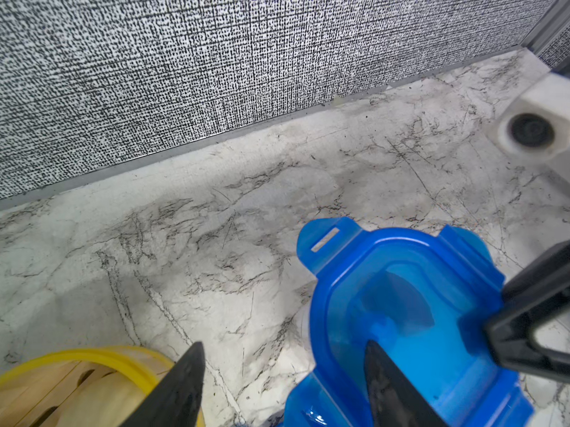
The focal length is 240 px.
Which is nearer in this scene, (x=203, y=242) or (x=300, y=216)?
(x=203, y=242)

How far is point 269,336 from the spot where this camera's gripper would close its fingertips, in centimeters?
14.2

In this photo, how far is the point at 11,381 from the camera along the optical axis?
149 mm

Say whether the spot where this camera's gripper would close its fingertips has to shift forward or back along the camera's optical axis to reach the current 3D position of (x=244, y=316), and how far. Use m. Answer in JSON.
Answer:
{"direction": "forward", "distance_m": 0.135}

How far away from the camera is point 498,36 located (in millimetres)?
452

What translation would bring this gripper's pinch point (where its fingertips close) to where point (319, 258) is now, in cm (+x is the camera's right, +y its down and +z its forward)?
(1.9, -3.2, 2.0)

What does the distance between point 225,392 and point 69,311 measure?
0.161m

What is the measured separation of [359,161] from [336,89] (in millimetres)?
130

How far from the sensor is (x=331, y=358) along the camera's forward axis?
0.098 meters

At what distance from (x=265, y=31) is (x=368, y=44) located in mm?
158

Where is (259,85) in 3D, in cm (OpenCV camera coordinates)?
(-3.4, -15.8, 31.8)

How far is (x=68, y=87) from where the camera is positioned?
23.5 centimetres

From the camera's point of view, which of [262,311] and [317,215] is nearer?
[262,311]

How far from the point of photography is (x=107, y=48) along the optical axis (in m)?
0.226

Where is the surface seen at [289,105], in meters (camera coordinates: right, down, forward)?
(0.006, -0.151, 0.360)

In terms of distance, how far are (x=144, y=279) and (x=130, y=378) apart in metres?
0.094

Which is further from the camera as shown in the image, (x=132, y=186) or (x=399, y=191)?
(x=399, y=191)

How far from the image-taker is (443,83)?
40.1cm

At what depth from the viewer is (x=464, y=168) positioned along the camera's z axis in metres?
0.331

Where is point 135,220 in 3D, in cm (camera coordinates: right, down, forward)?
(-16.4, 0.7, 25.6)

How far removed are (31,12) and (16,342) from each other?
260mm

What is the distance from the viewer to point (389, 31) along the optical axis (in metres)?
0.343

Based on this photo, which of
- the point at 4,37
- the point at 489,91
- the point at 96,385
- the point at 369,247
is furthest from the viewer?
the point at 489,91

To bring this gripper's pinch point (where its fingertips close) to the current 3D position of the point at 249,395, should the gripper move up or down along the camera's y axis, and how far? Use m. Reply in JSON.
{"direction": "down", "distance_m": 0.097}

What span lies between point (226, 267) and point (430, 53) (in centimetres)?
45.6

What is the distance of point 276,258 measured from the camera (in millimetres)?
254

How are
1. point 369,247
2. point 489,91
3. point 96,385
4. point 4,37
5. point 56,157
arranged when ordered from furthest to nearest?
1. point 489,91
2. point 56,157
3. point 4,37
4. point 96,385
5. point 369,247
